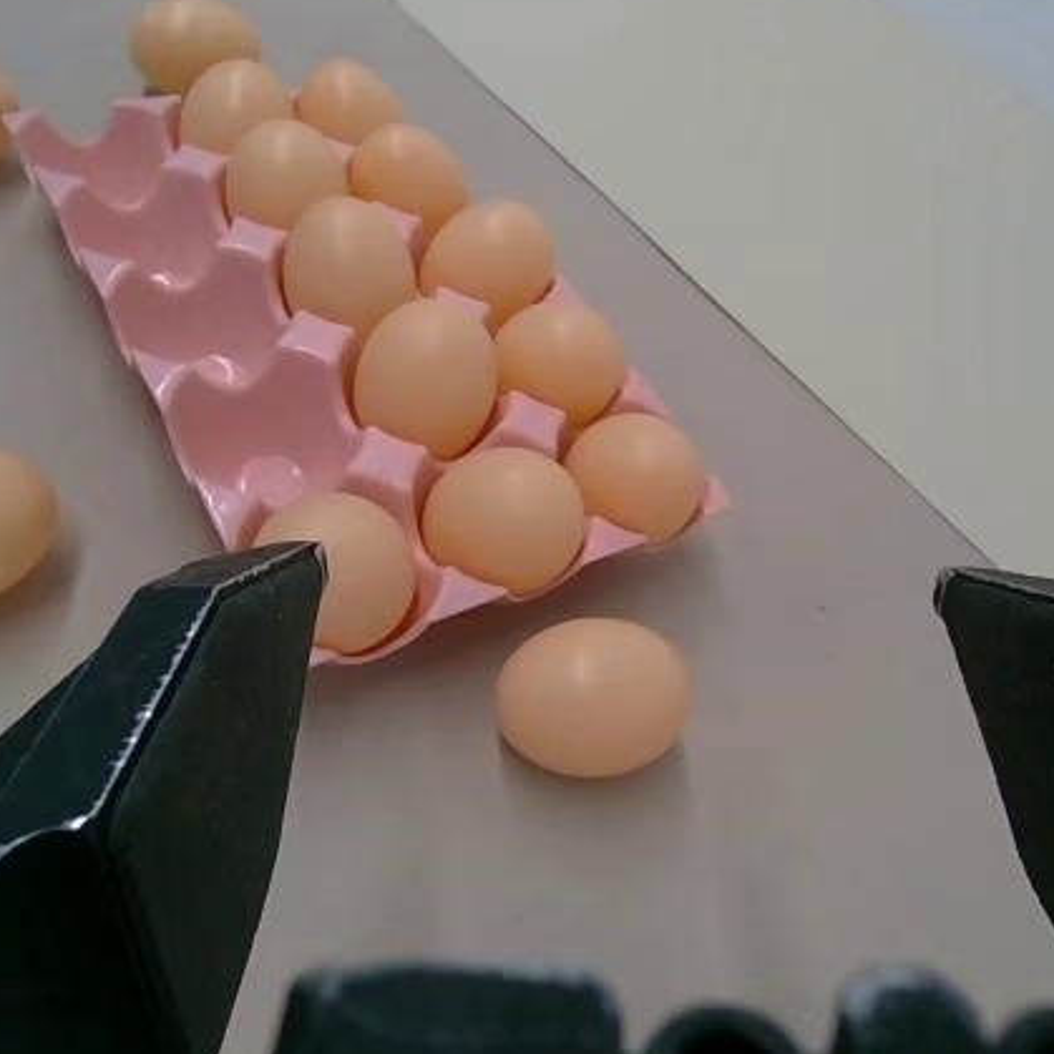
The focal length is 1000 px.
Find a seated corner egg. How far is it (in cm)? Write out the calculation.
Position in the image: (345, 567)
Edge pixels: (307, 498), (387, 637)
Apparent span = √((387 - 307)² + (637 - 498)²) = 160 px
Physical span ≈ 3.8 cm
Distance from the camera = focal length × physical span / apparent span = 1000 × 3.8 / 160 = 23.8 cm
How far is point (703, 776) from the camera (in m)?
0.25
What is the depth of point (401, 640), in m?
0.24
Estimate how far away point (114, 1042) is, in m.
0.06
